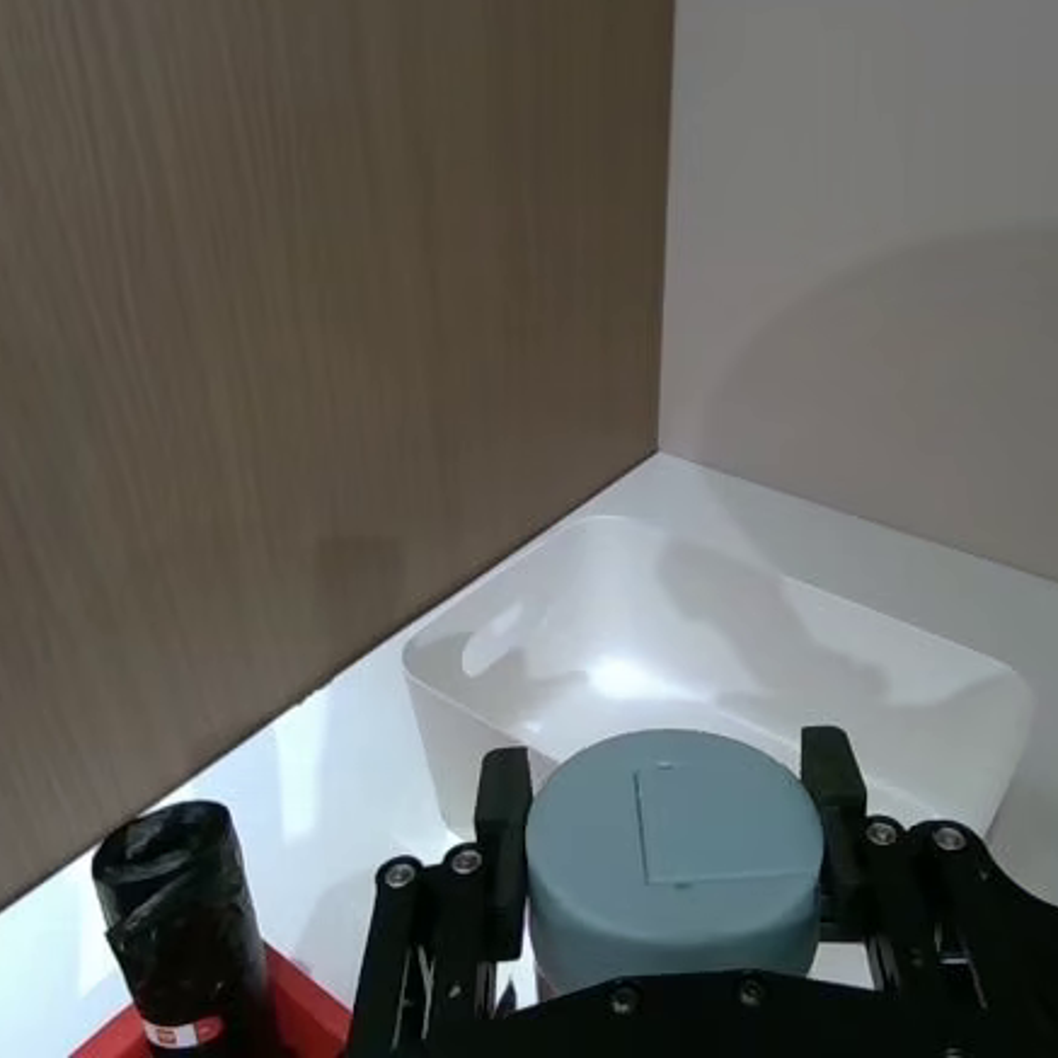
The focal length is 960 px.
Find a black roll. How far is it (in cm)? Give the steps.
Position in the image: (185, 943)
Endpoints: (116, 956), (255, 922)
Apparent span = √((255 - 116)² + (956 - 922)²) = 143 px
Actual span ≈ 5.1 cm
Depth = focal length · actual span / apparent span = 960 · 5.1 / 143 = 34.2 cm
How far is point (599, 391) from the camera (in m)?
0.832
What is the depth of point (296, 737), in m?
0.611
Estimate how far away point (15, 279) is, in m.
0.416
